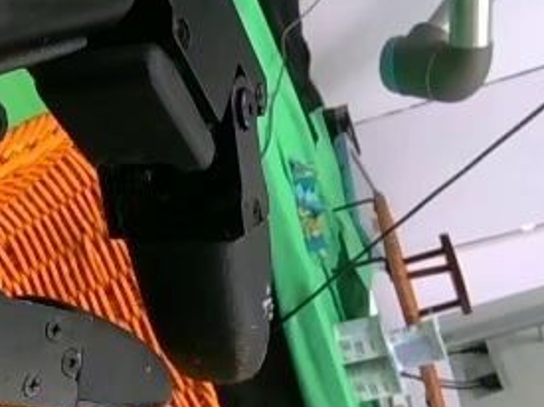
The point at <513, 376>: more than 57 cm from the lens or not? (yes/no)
Yes
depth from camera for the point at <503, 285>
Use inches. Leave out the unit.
80.7
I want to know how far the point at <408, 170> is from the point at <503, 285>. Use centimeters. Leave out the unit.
38.1
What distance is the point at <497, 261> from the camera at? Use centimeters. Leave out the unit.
202.2
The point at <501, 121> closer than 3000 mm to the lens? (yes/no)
Yes
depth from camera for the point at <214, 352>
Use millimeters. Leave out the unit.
153
